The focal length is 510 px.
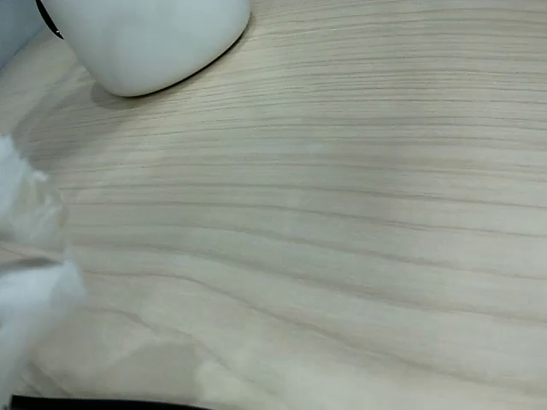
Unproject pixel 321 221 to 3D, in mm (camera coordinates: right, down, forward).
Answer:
(5, 1, 115)

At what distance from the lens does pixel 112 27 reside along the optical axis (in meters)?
0.16

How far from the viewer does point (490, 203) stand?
10.1 centimetres

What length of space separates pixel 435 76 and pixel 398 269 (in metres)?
0.07

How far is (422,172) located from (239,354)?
0.189 feet

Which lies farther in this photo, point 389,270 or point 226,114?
point 226,114

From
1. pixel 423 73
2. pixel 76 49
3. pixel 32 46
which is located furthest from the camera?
pixel 32 46

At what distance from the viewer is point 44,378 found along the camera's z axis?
4.50 inches

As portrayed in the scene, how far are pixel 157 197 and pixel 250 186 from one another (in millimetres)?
32

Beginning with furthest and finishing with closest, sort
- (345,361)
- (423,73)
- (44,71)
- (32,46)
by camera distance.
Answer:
(32,46)
(44,71)
(423,73)
(345,361)

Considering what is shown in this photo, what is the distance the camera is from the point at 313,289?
0.10 metres

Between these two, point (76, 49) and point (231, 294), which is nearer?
point (231, 294)

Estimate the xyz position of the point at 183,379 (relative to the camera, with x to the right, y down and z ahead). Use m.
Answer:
(-0.024, 0.034, 0.100)

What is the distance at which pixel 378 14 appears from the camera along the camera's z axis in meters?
0.17

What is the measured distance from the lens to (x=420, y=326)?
0.09m

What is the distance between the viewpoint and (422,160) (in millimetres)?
116

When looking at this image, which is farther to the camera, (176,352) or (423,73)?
(423,73)

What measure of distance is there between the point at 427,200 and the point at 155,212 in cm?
7.7

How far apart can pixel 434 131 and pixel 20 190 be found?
16.9cm

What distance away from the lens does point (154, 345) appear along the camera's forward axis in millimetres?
109

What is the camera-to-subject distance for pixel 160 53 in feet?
0.57

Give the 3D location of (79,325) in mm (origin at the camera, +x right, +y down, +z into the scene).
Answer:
(-59, 29, 123)

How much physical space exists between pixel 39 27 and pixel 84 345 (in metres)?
0.54
